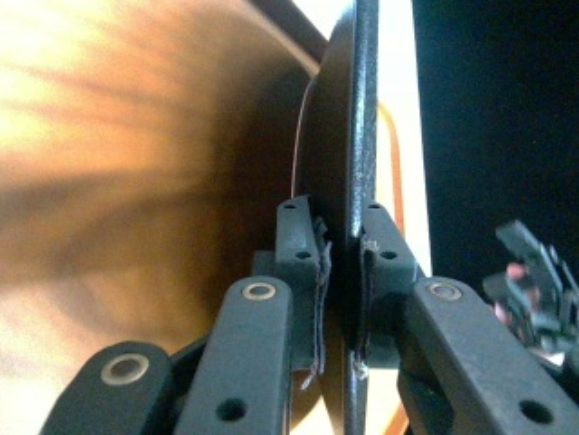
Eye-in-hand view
> Which is nearer to us in this shot, pixel column 24, row 185 or pixel column 552, row 265?
pixel column 24, row 185
> What's the range from the camera to pixel column 353, row 109? (in m) Just the number.
0.093
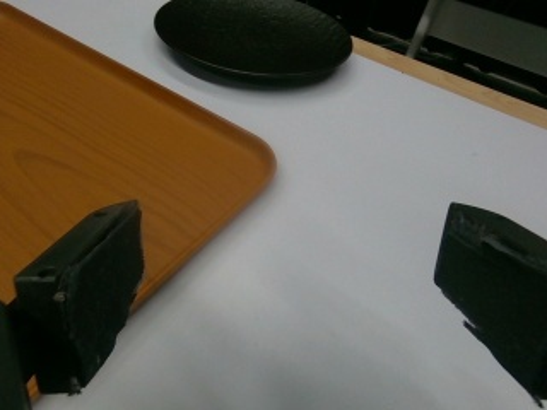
> Which is nearer to us in this shot, pixel column 7, row 86 or pixel column 41, row 383?
pixel column 41, row 383
> What's the range from the camera to pixel column 79, row 200? (in m) Just the number.
0.227
